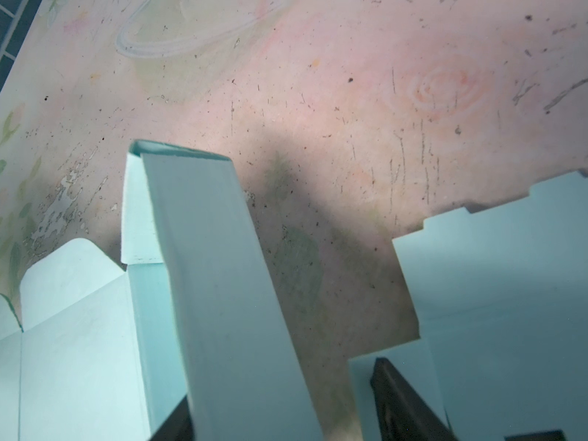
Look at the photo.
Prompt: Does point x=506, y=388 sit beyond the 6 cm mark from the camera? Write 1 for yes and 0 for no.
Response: 1

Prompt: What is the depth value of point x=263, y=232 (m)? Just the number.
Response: 0.171

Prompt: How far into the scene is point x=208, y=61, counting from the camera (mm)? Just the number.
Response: 235

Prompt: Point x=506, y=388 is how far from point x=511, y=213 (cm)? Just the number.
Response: 6.8

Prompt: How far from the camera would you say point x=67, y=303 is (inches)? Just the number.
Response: 6.8

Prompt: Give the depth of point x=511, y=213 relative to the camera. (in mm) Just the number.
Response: 110

